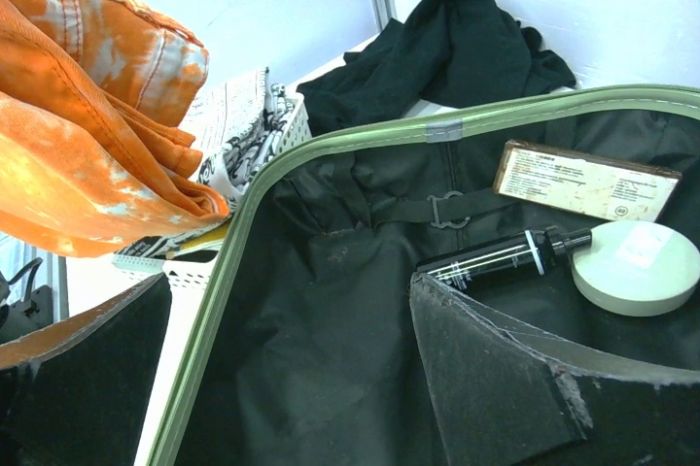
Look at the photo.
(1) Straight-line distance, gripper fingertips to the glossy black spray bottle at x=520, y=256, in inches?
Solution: 10.7 inches
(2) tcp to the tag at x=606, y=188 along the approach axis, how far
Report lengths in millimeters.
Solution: 171 millimeters
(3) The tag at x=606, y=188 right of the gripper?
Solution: yes
